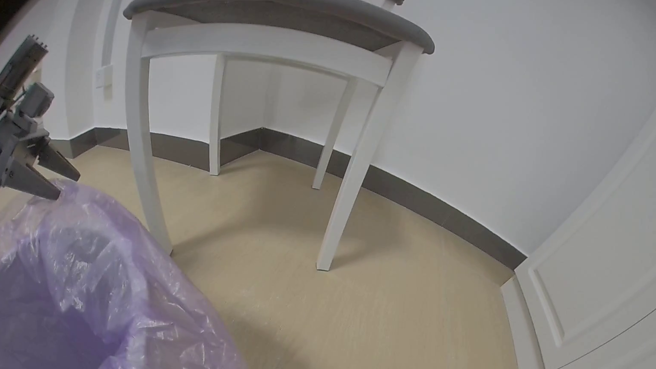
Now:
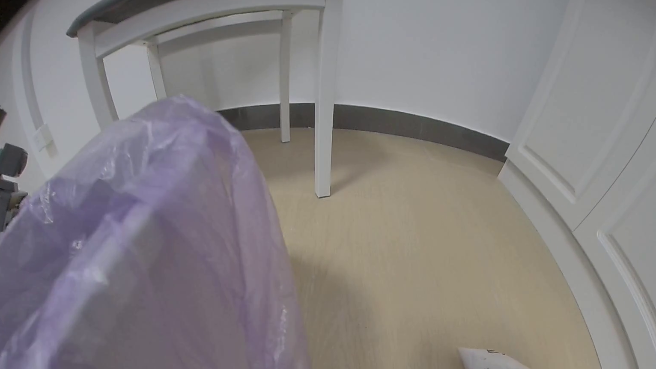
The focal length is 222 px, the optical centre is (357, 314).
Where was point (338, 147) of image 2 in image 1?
[360, 213]
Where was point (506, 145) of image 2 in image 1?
[522, 257]
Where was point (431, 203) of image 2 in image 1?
[422, 306]
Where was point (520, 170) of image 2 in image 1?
[522, 291]
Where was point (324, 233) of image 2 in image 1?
[306, 313]
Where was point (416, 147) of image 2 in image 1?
[434, 234]
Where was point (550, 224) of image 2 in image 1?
[530, 356]
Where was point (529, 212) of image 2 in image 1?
[515, 334]
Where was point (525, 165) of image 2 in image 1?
[528, 288]
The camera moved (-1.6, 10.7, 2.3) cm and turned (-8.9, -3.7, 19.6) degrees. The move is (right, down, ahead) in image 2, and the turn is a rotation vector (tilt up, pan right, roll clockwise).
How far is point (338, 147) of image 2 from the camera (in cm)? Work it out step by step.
In image 1: (360, 213)
Lens distortion: too large to triangulate
Depth by eye ≈ 58.2 cm
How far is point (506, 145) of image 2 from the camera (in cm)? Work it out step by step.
In image 1: (522, 257)
Lens distortion: too large to triangulate
Depth by eye ≈ 68.1 cm
